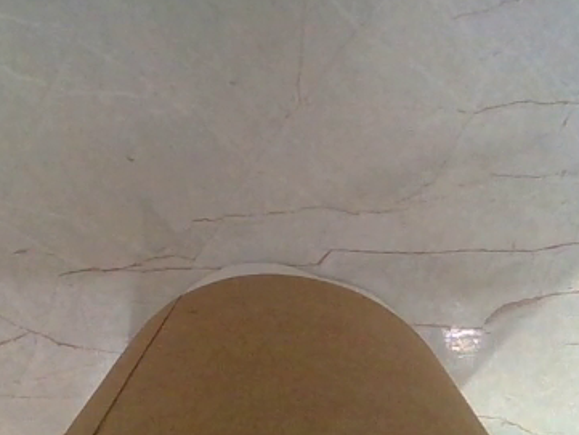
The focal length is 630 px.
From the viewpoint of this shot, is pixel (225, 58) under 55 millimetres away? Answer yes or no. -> no
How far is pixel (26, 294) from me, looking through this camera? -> It's 120 millimetres away.
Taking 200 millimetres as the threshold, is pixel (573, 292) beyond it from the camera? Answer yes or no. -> no
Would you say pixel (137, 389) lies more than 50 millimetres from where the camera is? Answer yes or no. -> yes
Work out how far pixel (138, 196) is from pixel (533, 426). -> Just about 94 millimetres.
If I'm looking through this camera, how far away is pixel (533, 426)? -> That's 132 millimetres.
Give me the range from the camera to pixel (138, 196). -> About 114 millimetres.
